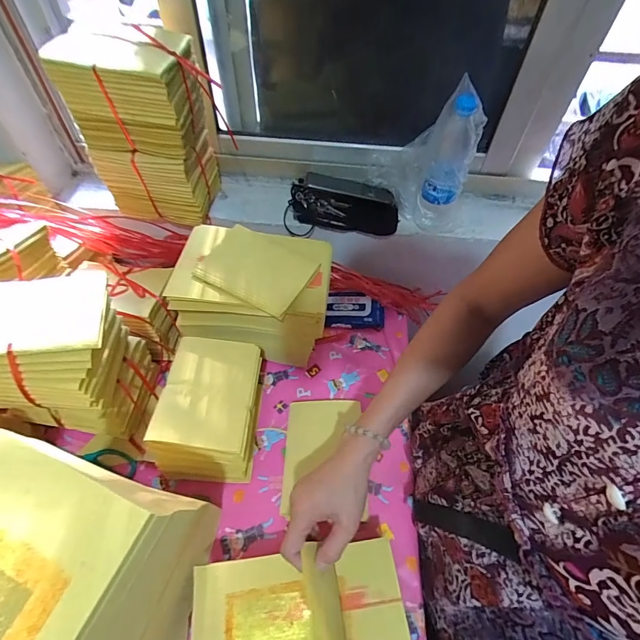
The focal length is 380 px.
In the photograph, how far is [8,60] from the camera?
0.645 metres

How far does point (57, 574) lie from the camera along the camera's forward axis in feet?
0.850

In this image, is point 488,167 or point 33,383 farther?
point 488,167

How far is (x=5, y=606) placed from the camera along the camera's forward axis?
0.252m

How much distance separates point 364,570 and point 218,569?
0.169 metres

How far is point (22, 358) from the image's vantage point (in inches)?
16.26

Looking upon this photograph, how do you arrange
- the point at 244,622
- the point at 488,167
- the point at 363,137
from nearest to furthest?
the point at 244,622 → the point at 488,167 → the point at 363,137

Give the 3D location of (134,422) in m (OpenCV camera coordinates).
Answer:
(-0.290, 0.160, 0.591)

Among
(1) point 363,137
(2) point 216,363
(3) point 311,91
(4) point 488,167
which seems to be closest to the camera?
(2) point 216,363

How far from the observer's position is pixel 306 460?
55.0cm

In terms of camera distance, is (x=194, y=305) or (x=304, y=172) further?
(x=304, y=172)

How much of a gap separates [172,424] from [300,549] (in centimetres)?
21.9

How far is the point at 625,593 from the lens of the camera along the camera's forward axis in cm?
20.4

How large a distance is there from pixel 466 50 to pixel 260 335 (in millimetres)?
875

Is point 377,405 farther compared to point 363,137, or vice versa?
point 363,137

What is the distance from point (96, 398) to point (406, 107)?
3.510 ft

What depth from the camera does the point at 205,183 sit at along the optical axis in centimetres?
69.5

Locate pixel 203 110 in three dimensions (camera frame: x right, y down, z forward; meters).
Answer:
(-0.200, -0.359, 0.648)

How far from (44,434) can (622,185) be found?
74.0 cm

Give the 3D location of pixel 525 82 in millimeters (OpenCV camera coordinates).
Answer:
(306, -353, 562)

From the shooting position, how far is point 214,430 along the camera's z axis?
0.494 metres

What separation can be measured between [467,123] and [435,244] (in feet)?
0.733

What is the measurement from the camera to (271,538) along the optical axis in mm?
527
